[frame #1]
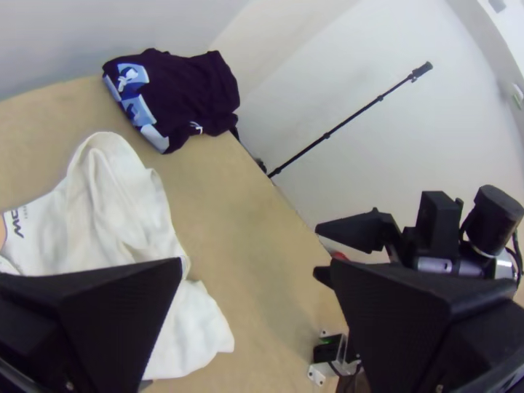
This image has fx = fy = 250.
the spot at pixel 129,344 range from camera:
5.8 cm
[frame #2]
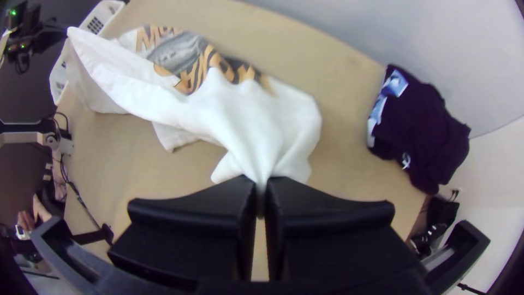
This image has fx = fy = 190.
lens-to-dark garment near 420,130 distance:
25.9 cm
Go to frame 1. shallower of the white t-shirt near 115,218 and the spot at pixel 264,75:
the white t-shirt near 115,218
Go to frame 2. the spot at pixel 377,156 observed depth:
31.6 cm
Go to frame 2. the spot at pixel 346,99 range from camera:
35.6 cm
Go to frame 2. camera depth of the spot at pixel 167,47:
39.5 cm
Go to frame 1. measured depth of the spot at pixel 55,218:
19.7 cm
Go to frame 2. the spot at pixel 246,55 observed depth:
39.5 cm
